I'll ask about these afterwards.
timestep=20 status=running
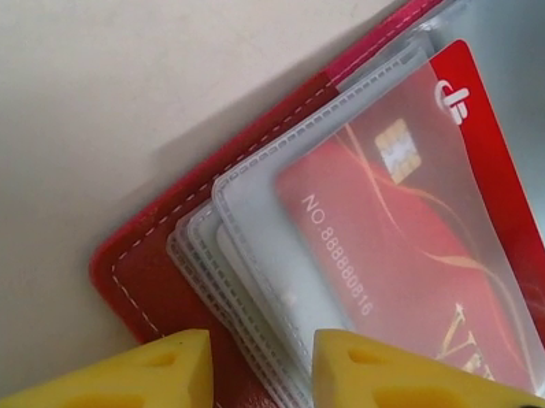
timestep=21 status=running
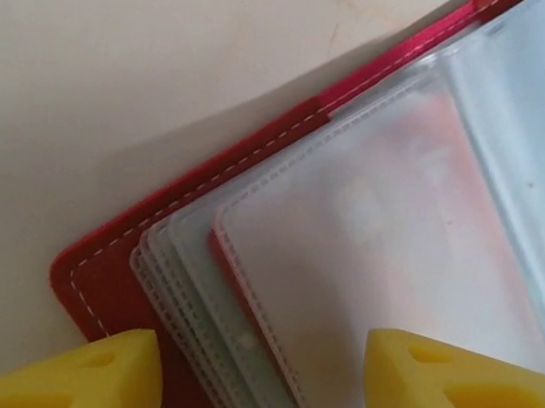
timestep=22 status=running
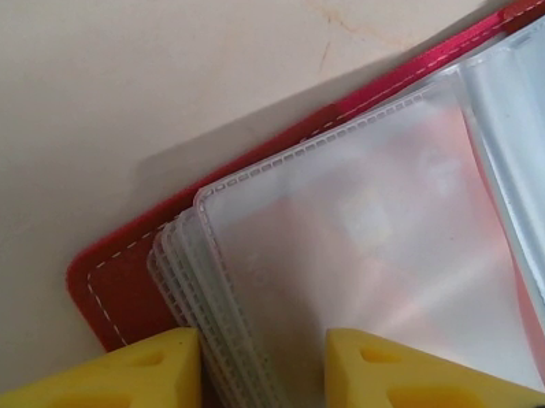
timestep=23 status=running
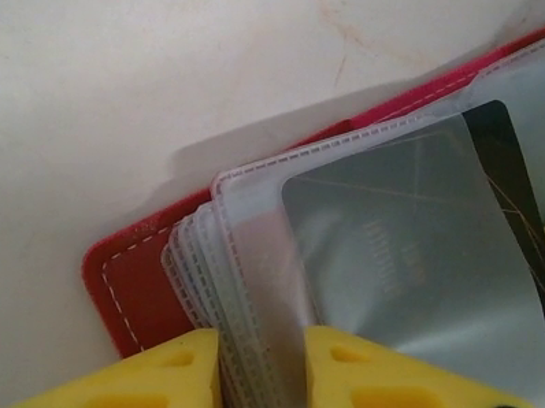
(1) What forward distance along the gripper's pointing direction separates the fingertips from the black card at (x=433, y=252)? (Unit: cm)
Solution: 1.1 cm
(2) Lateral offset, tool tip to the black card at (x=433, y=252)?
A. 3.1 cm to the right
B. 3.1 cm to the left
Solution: A. 3.1 cm to the right
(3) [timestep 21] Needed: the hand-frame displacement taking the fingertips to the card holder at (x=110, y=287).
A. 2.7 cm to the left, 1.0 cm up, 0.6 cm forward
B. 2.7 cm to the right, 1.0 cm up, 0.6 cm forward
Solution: A. 2.7 cm to the left, 1.0 cm up, 0.6 cm forward
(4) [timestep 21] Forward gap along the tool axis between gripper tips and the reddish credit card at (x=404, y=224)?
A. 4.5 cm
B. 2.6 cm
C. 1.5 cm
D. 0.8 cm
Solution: B. 2.6 cm
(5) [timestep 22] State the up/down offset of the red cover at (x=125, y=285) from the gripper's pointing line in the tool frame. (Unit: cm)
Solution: 1.2 cm up
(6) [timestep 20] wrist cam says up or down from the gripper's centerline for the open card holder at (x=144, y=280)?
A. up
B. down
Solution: A. up
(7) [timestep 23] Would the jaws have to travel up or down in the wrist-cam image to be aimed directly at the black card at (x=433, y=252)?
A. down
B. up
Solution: B. up
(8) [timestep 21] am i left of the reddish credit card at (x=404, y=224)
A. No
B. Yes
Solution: B. Yes
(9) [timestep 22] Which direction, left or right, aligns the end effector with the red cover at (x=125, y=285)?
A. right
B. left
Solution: B. left
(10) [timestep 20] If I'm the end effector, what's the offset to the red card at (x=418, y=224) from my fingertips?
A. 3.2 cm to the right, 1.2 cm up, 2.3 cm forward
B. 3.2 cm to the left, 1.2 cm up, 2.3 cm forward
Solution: A. 3.2 cm to the right, 1.2 cm up, 2.3 cm forward
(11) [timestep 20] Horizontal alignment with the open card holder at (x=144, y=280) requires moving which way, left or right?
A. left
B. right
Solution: A. left
